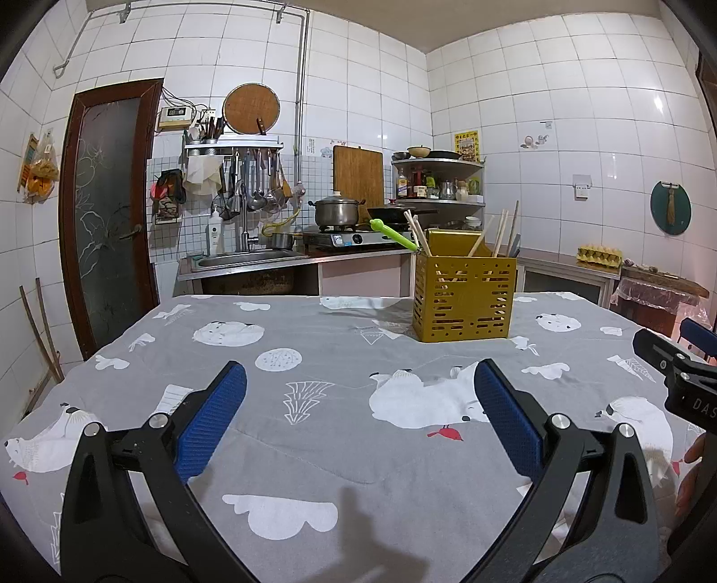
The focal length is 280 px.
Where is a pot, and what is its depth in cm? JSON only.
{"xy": [334, 211], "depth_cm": 144.9}
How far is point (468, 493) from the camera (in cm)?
14.5
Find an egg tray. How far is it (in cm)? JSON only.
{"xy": [591, 254], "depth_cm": 116.8}
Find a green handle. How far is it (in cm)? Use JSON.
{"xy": [377, 223], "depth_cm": 39.7}
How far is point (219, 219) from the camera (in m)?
1.38
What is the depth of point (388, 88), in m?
1.91
